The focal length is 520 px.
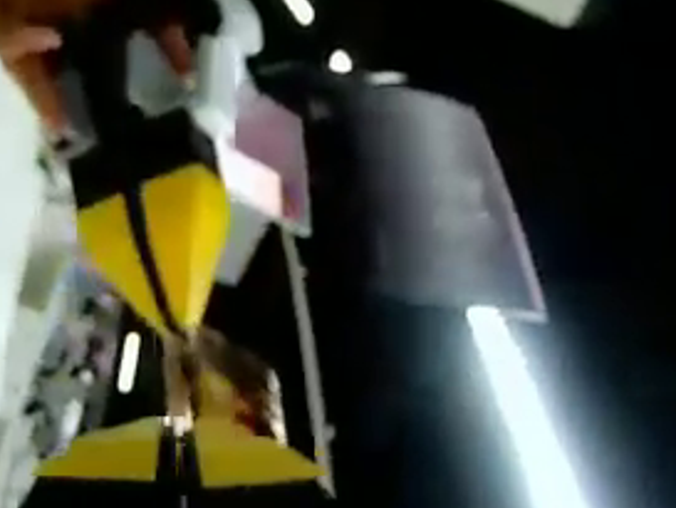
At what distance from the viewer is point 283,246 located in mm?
4984

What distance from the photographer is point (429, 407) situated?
2962mm

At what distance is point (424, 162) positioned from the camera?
1073mm

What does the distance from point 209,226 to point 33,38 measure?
0.105m

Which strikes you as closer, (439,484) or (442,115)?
(442,115)

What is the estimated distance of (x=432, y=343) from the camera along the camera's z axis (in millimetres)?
3135

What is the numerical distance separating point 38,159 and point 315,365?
3425 mm

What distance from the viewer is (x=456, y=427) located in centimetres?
273.7

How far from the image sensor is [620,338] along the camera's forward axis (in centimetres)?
206.4

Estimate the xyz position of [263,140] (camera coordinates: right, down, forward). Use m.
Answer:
(-0.138, -0.216, 0.979)

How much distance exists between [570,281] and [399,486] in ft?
4.855

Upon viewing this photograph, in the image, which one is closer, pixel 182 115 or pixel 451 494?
pixel 182 115

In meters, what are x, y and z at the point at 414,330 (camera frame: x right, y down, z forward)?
(0.495, 0.480, 3.284)

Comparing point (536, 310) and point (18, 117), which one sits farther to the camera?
point (536, 310)

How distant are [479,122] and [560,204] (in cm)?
150.9

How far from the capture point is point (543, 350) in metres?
2.423

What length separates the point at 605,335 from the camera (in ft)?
7.017
